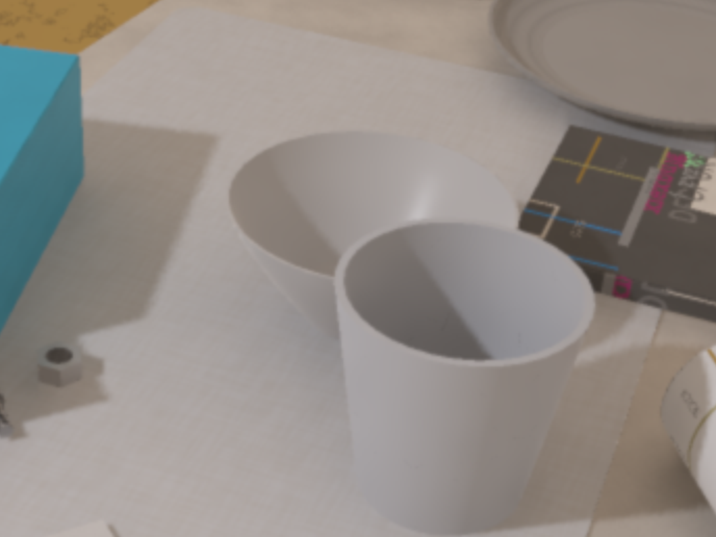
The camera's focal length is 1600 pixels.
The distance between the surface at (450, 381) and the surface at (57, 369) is 173 millimeters.
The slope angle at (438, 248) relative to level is 81°.
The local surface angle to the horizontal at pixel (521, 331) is 81°.
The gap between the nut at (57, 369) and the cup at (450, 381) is 109 millimeters.
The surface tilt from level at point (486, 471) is 81°.
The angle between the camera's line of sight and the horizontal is 34°.
